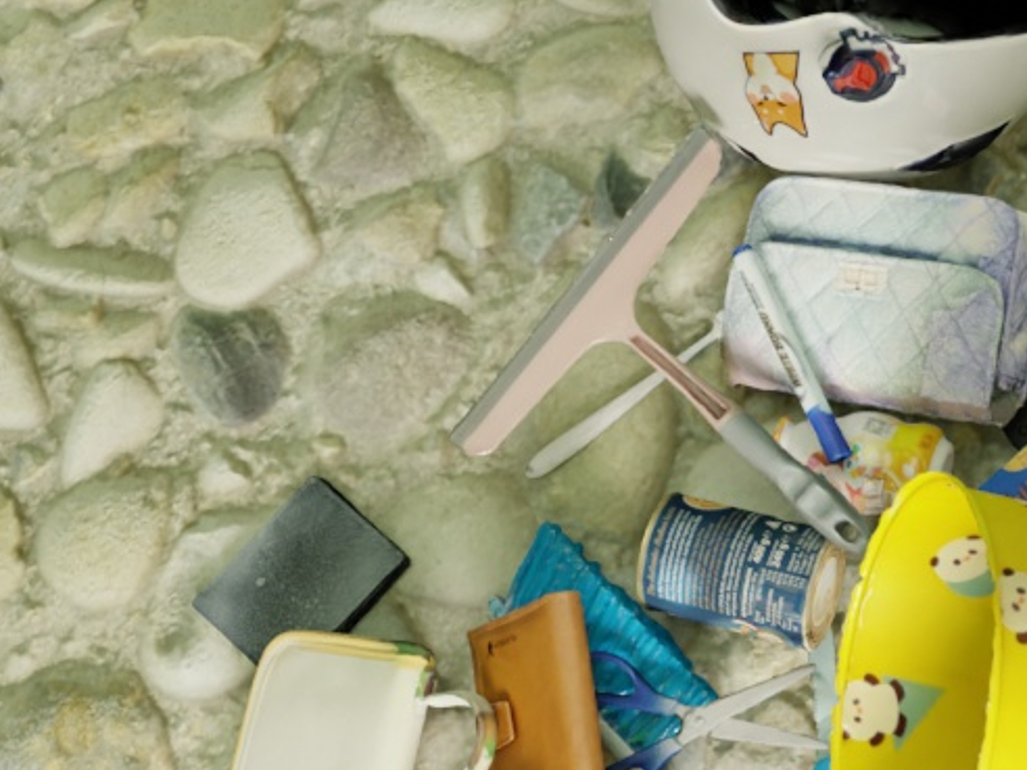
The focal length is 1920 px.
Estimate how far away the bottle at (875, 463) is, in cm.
117.4
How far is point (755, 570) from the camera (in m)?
1.121
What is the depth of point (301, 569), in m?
1.241
